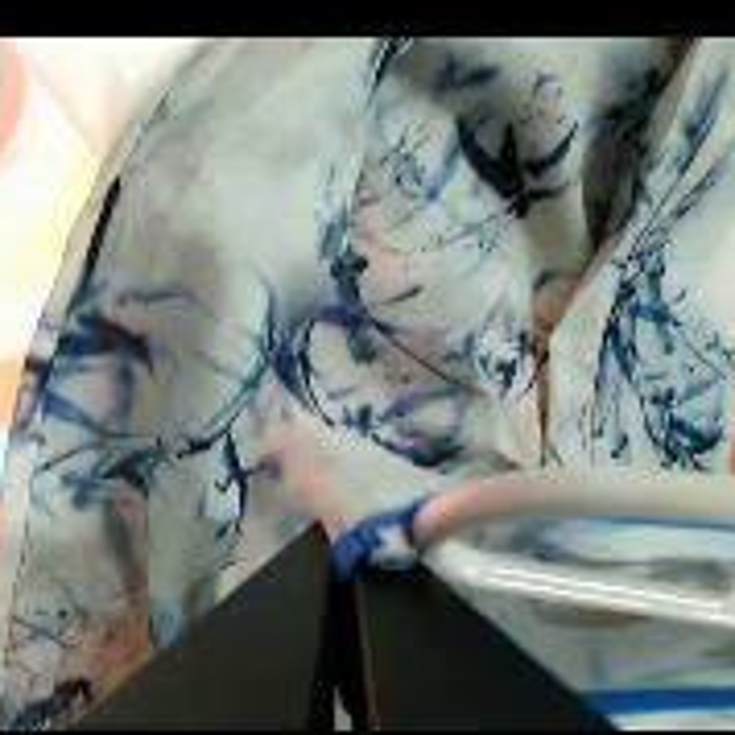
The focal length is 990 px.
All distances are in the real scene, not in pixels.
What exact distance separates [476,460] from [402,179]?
0.102 meters

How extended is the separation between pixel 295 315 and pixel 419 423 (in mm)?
77

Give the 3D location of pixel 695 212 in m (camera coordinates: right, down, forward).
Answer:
(0.128, -0.061, 0.398)

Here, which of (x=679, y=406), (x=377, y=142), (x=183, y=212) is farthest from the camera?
(x=679, y=406)

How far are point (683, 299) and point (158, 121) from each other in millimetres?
259

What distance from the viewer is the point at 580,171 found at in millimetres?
336

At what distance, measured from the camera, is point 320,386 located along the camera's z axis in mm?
309

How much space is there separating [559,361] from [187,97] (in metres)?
0.184

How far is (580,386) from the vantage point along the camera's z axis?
0.385 meters

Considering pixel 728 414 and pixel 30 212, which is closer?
pixel 30 212

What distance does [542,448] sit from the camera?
0.375m

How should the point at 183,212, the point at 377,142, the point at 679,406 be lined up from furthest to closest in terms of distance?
the point at 679,406 > the point at 377,142 > the point at 183,212

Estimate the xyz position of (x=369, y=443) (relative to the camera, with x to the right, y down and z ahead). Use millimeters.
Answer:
(1, 25, 319)

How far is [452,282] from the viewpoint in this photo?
32.6 cm

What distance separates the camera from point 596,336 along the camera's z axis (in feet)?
1.256

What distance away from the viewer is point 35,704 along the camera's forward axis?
253 millimetres

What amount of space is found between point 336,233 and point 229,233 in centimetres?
3.6

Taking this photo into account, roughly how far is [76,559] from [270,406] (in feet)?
0.239

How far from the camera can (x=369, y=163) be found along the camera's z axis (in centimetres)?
30.3

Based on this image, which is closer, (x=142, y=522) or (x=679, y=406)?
(x=142, y=522)

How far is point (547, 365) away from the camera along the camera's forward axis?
37.2cm

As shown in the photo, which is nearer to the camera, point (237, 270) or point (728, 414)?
point (237, 270)

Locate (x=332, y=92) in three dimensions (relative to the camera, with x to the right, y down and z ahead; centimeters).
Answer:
(-0.9, -7.2, 26.3)
